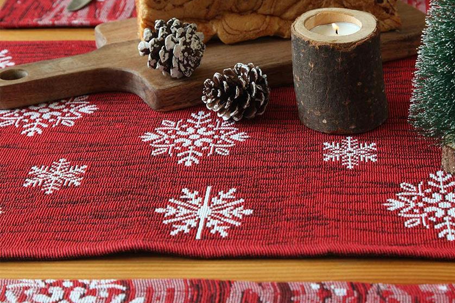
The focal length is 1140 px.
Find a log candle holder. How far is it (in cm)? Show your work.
Position in the image: (339, 71)
Edge pixels: (328, 8), (349, 133)
Span in the image = sqrt((349 - 328)**2 + (133 - 8)**2) = 127 px
Actual span ~ 9.3 cm
Distance = focal length * actual span / span in the image = 1140 * 9.3 / 127 = 83.5 cm
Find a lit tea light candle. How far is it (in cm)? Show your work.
Position in the image: (336, 29)
Edge pixels: (310, 30), (360, 27)
Span in the image = sqrt((360 - 310)**2 + (30 - 27)**2) = 50 px
Actual span ~ 3.7 cm
Distance = focal length * actual span / span in the image = 1140 * 3.7 / 50 = 84.4 cm
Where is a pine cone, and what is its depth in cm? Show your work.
Position in the image: (237, 92)
Edge pixels: (202, 98), (268, 87)
Span in the image = sqrt((268 - 202)**2 + (98 - 87)**2) = 67 px
Actual span ~ 5.1 cm
Distance = focal length * actual span / span in the image = 1140 * 5.1 / 67 = 86.8 cm
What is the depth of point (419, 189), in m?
0.790
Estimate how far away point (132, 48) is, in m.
0.939
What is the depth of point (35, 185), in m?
0.809
